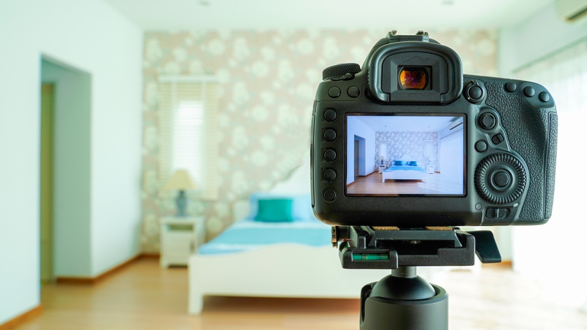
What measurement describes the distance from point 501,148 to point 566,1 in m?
2.60

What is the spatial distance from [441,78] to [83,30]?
3204 millimetres

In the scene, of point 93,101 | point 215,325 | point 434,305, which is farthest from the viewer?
point 93,101

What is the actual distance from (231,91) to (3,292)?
99.3 inches

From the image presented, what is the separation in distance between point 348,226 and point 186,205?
3.30 m

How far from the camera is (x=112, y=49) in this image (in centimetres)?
338

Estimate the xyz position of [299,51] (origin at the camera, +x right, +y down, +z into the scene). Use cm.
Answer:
(6, -118, 383)

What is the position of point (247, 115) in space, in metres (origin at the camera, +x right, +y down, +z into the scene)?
(-0.49, -0.53, 3.88)

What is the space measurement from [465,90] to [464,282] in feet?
9.48

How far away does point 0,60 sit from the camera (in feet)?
7.13

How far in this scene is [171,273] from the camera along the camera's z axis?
3.40m

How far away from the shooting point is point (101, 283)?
3.14 meters

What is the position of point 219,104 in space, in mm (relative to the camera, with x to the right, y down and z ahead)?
(-782, -639, 3885)

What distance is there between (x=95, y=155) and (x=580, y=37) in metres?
3.92

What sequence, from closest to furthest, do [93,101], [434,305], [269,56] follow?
[434,305]
[93,101]
[269,56]

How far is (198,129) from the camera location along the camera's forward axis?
12.8 ft

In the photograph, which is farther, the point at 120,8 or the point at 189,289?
the point at 120,8

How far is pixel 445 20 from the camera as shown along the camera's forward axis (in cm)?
350

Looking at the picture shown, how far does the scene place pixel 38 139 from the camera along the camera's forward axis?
2.50 meters

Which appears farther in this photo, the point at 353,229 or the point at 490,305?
the point at 490,305

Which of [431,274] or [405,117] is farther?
[431,274]

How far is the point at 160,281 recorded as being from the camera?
318 centimetres

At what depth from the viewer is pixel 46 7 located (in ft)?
8.46
